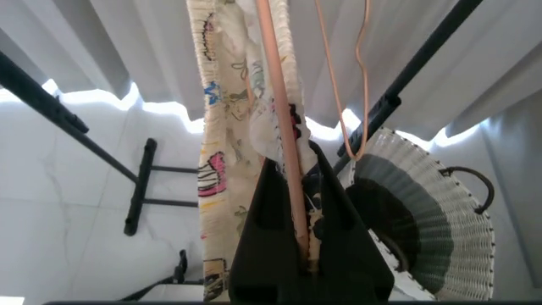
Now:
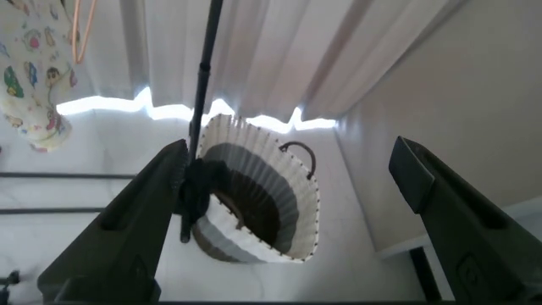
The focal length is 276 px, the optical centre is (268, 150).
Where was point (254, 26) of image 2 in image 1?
[414, 25]
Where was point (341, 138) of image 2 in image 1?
[492, 139]
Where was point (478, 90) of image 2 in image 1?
out of view
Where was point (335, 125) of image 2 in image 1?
[485, 124]
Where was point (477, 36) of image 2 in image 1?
out of view
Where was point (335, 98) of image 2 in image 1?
[496, 96]
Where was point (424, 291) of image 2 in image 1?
out of view
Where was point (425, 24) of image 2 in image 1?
out of view
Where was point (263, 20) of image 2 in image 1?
[428, 17]
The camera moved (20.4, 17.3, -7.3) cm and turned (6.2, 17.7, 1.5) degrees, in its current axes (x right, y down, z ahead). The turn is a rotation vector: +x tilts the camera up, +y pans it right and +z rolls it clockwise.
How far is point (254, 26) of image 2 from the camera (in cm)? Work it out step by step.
Match in image 1: (414, 25)
Lens distortion: small
With the camera's turn undone = (414, 25) rotated by (-6.2, -17.7, -1.5) degrees = (312, 68)
Parallax in x = 312 − 254 = 58 px
Pixels from centre = 312 − 268 = 44 px
Depth = (focal length × move right − pixels from centre × move ahead) / parallax = (276 × 20.4 − 44 × (-7.3)) / 58 = (5630.4 − (-321.2)) / 58 = 5951.6 / 58 = 102.6 cm
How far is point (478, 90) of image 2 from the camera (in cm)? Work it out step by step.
Match in image 1: out of view, so can't triangulate
Depth by eye ≈ 100.9 cm
